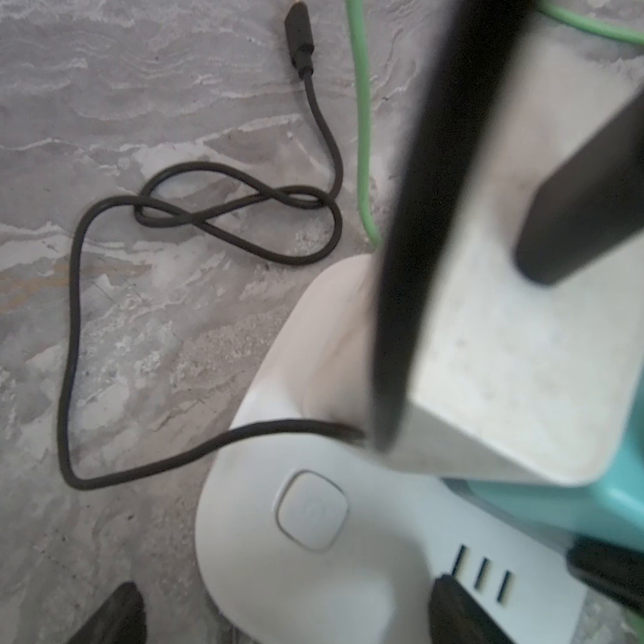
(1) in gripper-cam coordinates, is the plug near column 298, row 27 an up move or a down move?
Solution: up
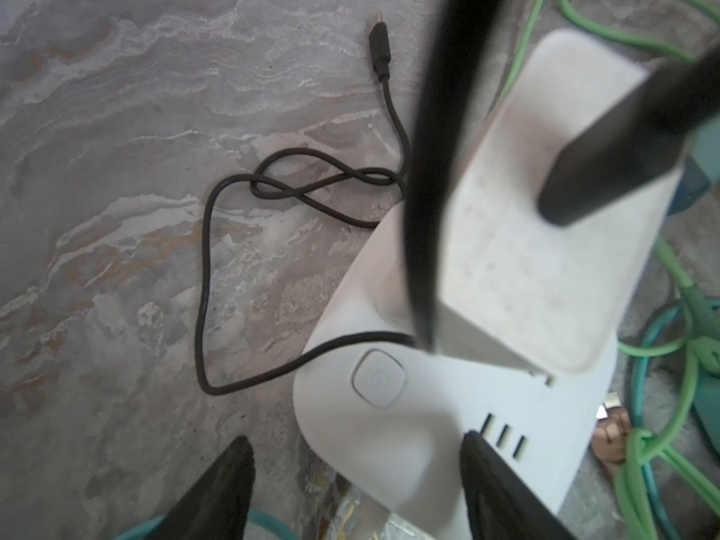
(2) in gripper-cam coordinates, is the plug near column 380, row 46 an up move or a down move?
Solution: up
